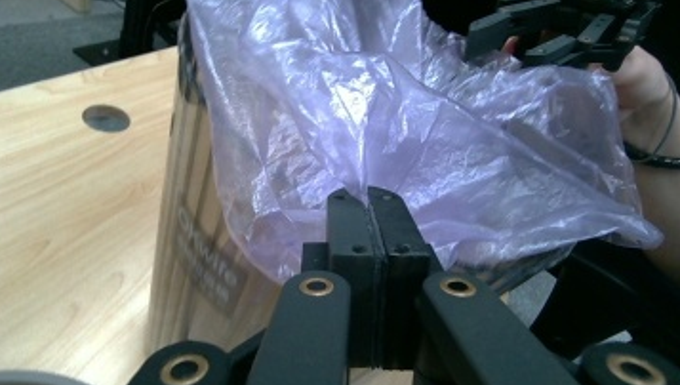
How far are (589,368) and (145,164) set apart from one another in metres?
0.458

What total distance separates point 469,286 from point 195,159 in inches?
4.89

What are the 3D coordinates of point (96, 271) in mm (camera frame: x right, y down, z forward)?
(-204, 66, 335)

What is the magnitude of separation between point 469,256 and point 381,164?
40mm

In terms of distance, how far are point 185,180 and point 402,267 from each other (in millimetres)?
120

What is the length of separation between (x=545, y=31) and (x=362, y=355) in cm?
32.5

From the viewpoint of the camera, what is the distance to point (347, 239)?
87 mm

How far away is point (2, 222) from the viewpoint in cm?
33.0

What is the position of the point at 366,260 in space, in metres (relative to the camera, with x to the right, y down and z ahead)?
(0.005, 0.013, 0.081)

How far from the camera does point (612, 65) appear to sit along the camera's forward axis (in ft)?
0.893

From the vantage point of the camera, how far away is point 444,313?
66 mm

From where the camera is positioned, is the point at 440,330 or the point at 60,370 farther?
the point at 60,370

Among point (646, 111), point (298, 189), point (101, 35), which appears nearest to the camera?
point (298, 189)

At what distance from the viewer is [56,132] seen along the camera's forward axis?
417 millimetres

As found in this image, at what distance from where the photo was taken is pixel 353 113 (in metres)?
0.136

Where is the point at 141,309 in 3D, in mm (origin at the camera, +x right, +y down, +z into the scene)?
(-162, 96, 329)

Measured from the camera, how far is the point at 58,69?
143.8 cm

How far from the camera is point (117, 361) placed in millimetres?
295

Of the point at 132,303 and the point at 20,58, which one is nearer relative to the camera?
the point at 132,303

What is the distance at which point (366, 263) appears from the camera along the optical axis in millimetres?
82

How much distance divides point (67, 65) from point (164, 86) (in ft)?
4.086

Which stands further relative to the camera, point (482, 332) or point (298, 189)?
point (298, 189)

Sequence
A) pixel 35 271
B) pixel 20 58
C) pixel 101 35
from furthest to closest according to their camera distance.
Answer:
pixel 101 35 → pixel 20 58 → pixel 35 271
